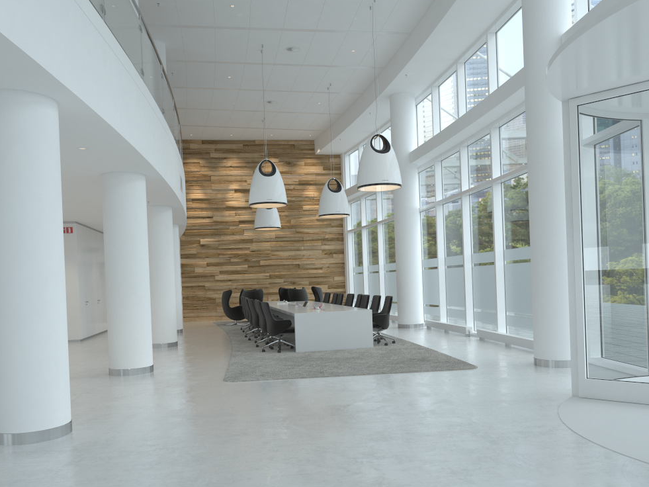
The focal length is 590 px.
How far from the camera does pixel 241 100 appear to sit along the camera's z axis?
690 inches

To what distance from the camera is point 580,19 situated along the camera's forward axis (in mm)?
7804

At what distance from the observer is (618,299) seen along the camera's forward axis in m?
5.86

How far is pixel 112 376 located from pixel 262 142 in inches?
581

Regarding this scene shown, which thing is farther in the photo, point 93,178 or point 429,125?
point 429,125

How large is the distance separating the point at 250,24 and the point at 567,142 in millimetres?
8227

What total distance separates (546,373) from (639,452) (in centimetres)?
352

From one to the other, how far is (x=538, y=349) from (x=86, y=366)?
24.2 ft

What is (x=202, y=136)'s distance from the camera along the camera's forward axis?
21.6 m

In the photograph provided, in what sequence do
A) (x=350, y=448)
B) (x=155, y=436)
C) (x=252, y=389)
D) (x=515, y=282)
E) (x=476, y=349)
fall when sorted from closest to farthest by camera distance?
1. (x=350, y=448)
2. (x=155, y=436)
3. (x=252, y=389)
4. (x=476, y=349)
5. (x=515, y=282)

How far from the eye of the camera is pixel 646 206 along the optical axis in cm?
573

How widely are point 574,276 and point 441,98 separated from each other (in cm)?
946

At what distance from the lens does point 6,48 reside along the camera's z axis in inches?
172

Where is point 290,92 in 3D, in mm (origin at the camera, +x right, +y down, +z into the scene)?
(-960, -4264, 17042)

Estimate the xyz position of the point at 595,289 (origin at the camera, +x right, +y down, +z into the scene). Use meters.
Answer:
(2.78, 0.47, 6.02)

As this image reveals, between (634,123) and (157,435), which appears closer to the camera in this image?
(157,435)

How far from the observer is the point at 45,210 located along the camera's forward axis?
5.30m

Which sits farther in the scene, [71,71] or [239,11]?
[239,11]

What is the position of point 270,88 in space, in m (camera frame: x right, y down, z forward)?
(-1.49, -4.27, 16.63)

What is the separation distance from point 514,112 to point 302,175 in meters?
12.6

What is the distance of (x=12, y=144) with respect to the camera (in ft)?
17.0

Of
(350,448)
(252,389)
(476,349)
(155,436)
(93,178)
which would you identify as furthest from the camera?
(476,349)

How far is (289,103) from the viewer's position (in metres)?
18.0
